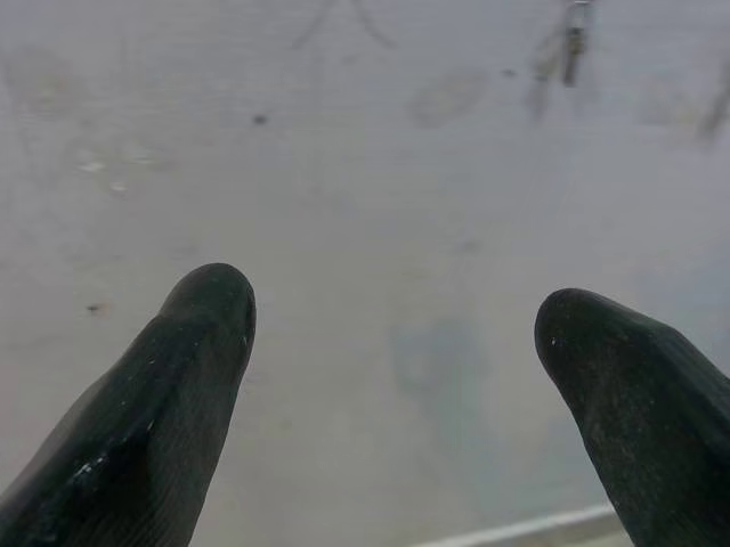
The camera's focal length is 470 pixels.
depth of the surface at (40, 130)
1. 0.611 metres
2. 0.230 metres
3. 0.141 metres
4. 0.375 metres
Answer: 4.
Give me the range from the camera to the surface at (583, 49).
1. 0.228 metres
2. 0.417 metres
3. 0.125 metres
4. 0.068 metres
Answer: 2.
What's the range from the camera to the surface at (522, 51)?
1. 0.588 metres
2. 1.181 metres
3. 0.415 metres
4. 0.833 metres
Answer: 3.
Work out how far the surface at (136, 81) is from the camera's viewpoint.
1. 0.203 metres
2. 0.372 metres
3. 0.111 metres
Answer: 2.
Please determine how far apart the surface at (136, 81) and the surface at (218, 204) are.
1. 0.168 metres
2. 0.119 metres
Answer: 2.
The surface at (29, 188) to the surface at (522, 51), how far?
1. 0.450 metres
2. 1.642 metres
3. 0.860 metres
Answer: 1.
